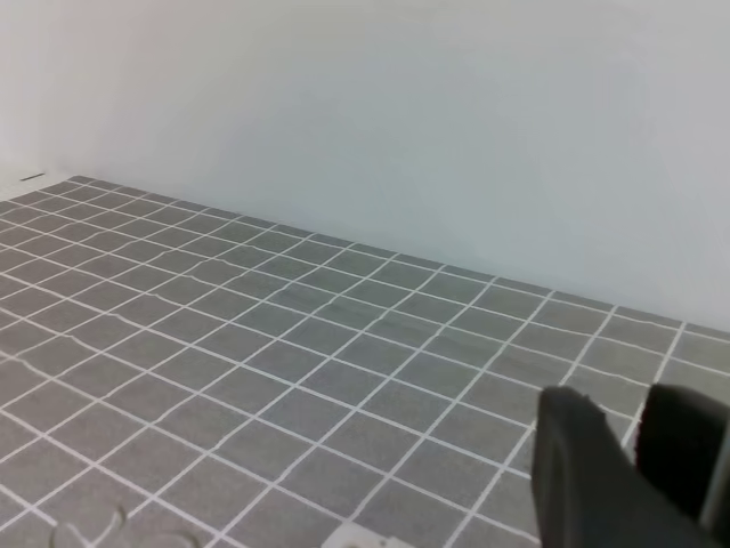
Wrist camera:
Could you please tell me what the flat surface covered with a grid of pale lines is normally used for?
A tiled surface like this is normally used as a hard-wearing covering that is easy to clean.
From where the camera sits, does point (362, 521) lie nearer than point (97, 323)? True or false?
true
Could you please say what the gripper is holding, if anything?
Nothing that can be seen
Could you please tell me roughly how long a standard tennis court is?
A standard tennis court is about 23.77 metres (78 feet) long.
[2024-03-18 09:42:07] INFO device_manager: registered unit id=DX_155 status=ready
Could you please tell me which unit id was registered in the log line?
The registered unit id is DX_155.
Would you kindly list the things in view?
White wall, grey tiled surface, dark gripper parts, partly visible pale and clear objects
